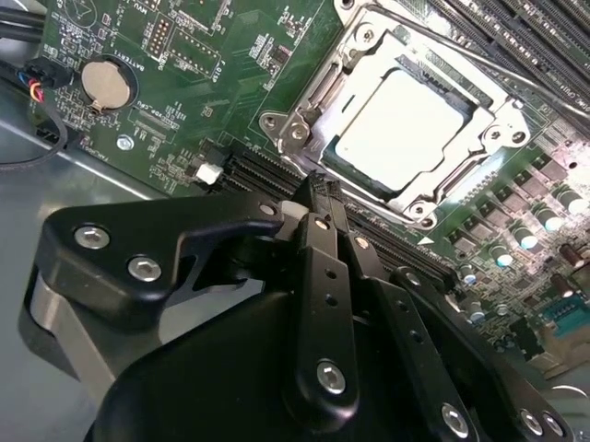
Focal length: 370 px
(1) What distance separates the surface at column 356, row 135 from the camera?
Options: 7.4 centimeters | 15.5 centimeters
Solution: 15.5 centimeters
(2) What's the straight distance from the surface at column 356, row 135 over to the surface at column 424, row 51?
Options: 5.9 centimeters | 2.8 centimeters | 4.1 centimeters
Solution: 4.1 centimeters
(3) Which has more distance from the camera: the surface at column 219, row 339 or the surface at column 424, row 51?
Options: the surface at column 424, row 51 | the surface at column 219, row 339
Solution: the surface at column 424, row 51
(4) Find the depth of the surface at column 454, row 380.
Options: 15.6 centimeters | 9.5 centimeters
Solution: 9.5 centimeters
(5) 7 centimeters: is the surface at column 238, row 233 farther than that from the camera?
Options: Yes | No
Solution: Yes
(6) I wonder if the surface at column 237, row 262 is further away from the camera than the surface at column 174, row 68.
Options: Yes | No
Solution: No
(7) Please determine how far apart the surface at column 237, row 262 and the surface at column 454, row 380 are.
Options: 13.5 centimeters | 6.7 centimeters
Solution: 6.7 centimeters
